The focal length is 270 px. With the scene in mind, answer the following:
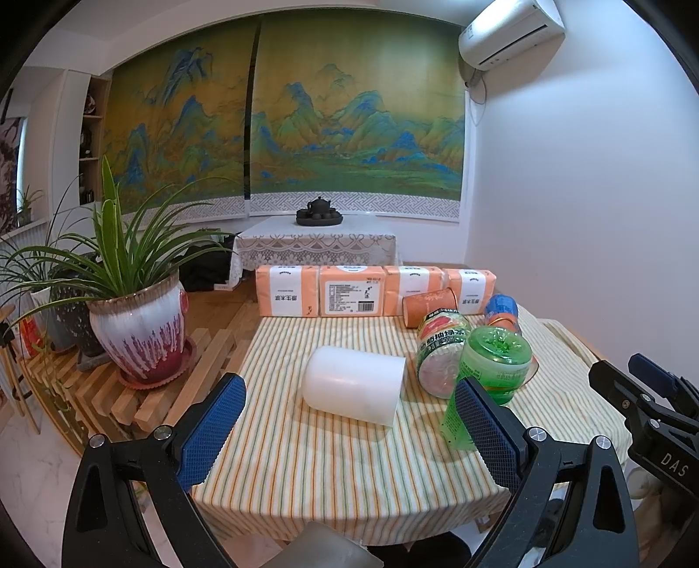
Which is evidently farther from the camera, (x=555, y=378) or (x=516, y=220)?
(x=516, y=220)

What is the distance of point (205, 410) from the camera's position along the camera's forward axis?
0.078 m

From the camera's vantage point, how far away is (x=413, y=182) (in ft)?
5.444

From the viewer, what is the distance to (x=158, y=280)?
0.311m

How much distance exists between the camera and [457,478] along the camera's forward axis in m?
0.197

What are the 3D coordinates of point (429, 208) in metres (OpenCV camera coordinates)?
(0.540, -0.622, 1.737)

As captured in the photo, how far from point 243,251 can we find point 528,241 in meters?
1.390

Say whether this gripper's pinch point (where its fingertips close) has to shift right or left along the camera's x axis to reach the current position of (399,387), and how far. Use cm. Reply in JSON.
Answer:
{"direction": "right", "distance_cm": 4.3}

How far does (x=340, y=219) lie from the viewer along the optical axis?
1.336 metres

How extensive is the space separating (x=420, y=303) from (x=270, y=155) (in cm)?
158.9

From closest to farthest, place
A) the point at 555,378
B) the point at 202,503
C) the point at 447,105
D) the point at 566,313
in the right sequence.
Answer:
the point at 202,503 → the point at 555,378 → the point at 566,313 → the point at 447,105

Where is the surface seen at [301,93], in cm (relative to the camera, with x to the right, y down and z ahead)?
(-32.3, -133.5, 136.4)

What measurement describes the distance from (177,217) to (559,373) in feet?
7.162

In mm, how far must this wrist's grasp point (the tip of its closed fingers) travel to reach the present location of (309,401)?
150

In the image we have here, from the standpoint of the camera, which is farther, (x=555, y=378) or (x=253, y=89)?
(x=253, y=89)

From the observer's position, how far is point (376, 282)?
1.514 feet

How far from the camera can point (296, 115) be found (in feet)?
4.696

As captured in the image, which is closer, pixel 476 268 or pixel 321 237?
pixel 321 237

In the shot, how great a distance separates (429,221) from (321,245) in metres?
0.996

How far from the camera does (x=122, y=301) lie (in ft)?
0.751

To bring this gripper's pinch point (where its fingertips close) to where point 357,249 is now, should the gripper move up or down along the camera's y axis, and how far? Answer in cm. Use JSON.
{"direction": "up", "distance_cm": 24.1}

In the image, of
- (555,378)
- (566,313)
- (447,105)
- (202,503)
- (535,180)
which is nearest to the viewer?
(202,503)

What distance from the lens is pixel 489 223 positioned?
60.11 inches

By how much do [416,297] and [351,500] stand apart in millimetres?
328

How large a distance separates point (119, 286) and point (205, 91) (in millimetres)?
1896

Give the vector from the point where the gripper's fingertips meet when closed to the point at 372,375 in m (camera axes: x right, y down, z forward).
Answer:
(0.020, 0.037, 0.112)

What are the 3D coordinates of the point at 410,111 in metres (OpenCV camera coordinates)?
(0.397, -1.240, 1.446)
